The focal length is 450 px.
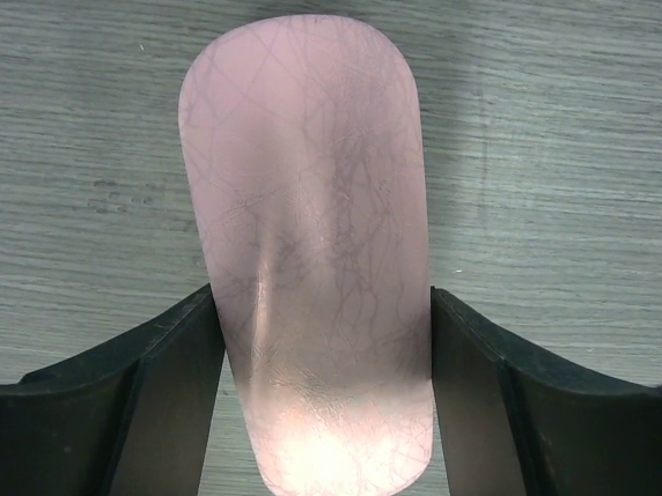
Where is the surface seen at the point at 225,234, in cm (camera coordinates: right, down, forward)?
(-2.7, -0.4, 11.6)

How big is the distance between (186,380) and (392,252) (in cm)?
5.9

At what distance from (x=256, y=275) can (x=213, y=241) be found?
15mm

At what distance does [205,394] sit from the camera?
12.2 cm

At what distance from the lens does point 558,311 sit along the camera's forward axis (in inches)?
7.30

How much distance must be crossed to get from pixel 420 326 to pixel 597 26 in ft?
0.35

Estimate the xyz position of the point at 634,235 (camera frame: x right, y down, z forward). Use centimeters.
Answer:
(11.4, -0.5, 16.9)

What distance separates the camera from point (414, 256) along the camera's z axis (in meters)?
0.12

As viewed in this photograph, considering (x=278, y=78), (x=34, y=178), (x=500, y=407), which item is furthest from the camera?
(x=34, y=178)

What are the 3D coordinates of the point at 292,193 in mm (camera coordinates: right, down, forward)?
(-9, -13, 110)

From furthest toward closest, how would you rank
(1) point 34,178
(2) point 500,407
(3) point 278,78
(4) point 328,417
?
(1) point 34,178 > (4) point 328,417 > (3) point 278,78 > (2) point 500,407

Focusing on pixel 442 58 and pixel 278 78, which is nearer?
pixel 278 78

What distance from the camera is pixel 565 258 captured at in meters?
0.17

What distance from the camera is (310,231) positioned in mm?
112

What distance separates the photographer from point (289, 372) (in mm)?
122

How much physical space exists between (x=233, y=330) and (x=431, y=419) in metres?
0.07

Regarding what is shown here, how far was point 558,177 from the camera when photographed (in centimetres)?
15.8

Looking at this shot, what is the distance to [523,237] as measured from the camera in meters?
0.17

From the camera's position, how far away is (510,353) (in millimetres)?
89

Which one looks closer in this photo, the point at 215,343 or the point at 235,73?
the point at 235,73

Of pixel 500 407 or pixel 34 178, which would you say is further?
pixel 34 178

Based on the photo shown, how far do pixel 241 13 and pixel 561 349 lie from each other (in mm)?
181

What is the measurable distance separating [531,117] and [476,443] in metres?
0.10
